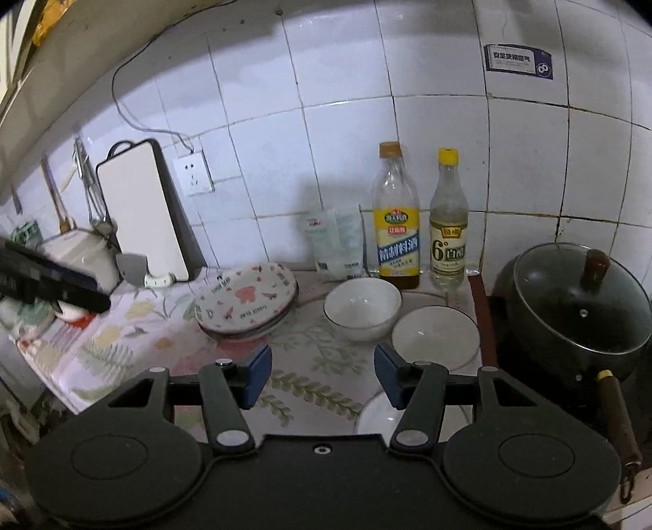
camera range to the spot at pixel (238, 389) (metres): 0.097
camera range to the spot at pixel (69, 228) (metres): 0.801
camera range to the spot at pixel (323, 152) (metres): 0.486
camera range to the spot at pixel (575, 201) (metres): 0.379
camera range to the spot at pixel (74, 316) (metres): 0.640
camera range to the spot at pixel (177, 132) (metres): 0.522
